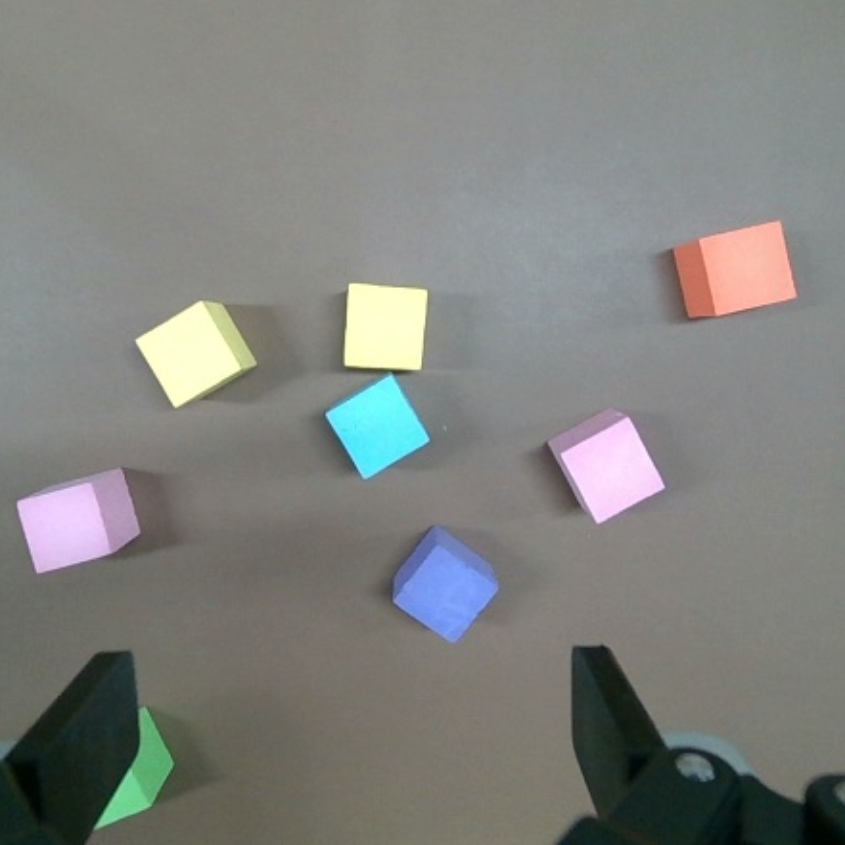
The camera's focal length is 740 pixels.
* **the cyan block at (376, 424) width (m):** 0.060
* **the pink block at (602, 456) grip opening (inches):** 2.4
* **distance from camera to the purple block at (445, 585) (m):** 0.573
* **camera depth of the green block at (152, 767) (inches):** 24.2
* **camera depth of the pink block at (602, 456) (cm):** 56.1
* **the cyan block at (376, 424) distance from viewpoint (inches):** 22.1
